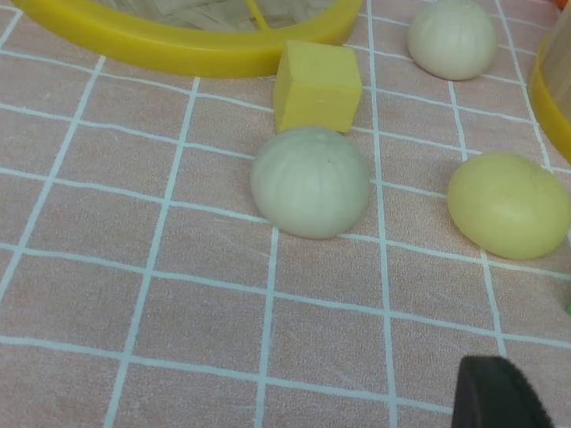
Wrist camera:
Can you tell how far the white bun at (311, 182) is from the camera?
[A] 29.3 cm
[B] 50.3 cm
A

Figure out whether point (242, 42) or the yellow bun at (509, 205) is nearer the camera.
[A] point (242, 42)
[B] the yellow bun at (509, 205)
B

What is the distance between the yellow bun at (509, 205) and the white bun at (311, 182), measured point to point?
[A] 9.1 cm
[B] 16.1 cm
A

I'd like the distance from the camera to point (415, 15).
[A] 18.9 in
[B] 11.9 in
A

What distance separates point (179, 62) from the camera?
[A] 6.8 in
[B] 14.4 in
B

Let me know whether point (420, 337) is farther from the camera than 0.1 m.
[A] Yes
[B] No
A

